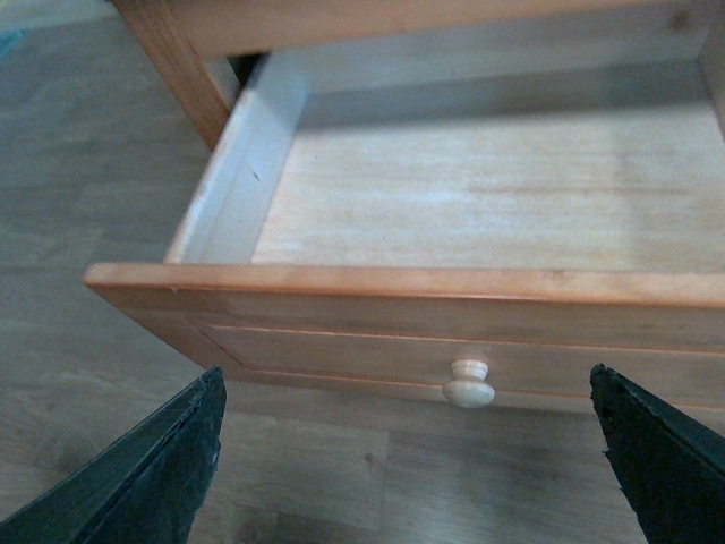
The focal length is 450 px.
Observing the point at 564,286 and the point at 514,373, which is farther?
the point at 514,373

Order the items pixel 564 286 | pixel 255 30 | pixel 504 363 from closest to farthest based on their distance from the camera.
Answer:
pixel 564 286 → pixel 504 363 → pixel 255 30

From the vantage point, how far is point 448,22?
0.263 meters

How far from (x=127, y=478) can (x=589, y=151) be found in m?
0.349

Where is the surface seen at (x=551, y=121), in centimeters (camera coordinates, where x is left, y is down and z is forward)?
(-14.6, -12.1, 34.8)

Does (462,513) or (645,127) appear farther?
(462,513)

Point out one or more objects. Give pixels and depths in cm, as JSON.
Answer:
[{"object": "pulled-out drawer", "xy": [476, 203], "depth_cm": 32.7}, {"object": "smooth pale wooden knob", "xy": [469, 382], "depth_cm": 21.6}]

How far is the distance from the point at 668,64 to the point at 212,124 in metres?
0.364

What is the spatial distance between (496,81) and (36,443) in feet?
2.585

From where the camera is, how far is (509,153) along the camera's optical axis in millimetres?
343

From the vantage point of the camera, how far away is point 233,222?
314 millimetres

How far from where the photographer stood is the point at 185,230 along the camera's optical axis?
264mm

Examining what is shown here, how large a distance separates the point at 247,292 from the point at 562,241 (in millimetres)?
206

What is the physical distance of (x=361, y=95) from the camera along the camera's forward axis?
420 millimetres

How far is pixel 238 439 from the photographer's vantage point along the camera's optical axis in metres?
0.596

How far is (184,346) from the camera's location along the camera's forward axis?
11.19 inches

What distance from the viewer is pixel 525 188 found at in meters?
0.323

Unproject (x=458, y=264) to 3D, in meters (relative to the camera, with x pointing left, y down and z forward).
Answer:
(-0.064, -0.009, 0.304)
